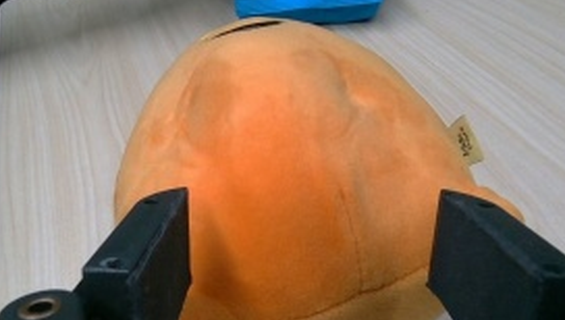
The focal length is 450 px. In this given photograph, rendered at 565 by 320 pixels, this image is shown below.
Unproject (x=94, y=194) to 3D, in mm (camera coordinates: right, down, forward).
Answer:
(-106, 19, 251)

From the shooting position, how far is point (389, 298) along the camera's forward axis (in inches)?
3.98

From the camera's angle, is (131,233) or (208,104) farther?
(208,104)

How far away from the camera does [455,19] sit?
0.349m

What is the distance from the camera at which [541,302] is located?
0.216ft

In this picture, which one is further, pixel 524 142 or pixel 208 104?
pixel 524 142

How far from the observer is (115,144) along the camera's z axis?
0.919ft

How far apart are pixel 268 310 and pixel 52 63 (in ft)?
1.116

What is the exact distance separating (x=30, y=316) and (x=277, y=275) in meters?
0.048

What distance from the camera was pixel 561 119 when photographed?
0.260 meters

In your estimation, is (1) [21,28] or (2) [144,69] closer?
(2) [144,69]

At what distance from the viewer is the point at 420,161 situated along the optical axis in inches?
4.48

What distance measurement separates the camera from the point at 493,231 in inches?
3.09

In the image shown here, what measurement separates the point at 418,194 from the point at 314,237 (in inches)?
1.18

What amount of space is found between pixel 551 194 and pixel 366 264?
0.169 meters

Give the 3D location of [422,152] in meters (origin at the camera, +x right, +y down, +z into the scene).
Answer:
(0.036, -0.002, 0.116)

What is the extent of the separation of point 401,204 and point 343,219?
0.017 metres

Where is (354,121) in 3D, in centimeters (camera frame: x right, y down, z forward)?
(1.7, -0.9, 10.9)

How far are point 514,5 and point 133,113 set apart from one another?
294mm

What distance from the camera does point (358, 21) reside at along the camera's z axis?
0.360m

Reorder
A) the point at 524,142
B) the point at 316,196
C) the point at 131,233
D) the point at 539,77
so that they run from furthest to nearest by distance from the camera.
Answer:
1. the point at 539,77
2. the point at 524,142
3. the point at 316,196
4. the point at 131,233

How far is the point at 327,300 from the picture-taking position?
0.098 metres

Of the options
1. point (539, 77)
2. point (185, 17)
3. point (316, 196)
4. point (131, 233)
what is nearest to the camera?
point (131, 233)
